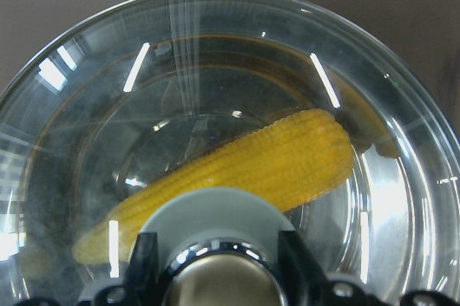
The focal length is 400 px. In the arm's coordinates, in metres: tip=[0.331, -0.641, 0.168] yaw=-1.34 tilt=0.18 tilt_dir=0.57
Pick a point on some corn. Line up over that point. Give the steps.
Corn: at (292, 161)
Going straight down, the gripper lands at: (217, 253)
Offset right in the picture ≈ 0.043 m
Offset up in the picture ≈ 0.031 m
Picture right, in the arm's axes = (cos(yaw), sin(yaw)) = (cos(-1.34), sin(-1.34)) = (0.229, -0.973)
Picture up, in the arm's axes = (-sin(yaw), cos(yaw)) = (0.973, 0.229)
Move = offset right * picture right + offset up * picture up = 0.043 * (0.229, -0.973) + 0.031 * (0.973, 0.229) = (0.040, -0.035) m
Target = tip + move = (0.331, -0.641) + (0.040, -0.035) = (0.371, -0.676) m
Length of the move = sqrt(0.040^2 + (-0.035)^2) = 0.053 m
Lined up before moving (within 0.02 m)? 0.053 >= 0.02, so no
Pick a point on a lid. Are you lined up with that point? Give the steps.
Lid: at (168, 74)
Going straight down, the gripper lands at: (217, 253)
Offset right in the picture ≈ -0.027 m
Offset up in the picture ≈ 0.085 m
Picture right, in the arm's axes = (cos(yaw), sin(yaw)) = (cos(-1.34), sin(-1.34)) = (0.229, -0.973)
Picture up, in the arm's axes = (-sin(yaw), cos(yaw)) = (0.973, 0.229)
Move = offset right * picture right + offset up * picture up = -0.027 * (0.229, -0.973) + 0.085 * (0.973, 0.229) = (0.077, 0.046) m
Target = tip + move = (0.331, -0.641) + (0.077, 0.046) = (0.408, -0.595) m
Length of the move = sqrt(0.077^2 + 0.046^2) = 0.090 m
Lined up (within 0.02 m)? 0.090 >= 0.02, so no
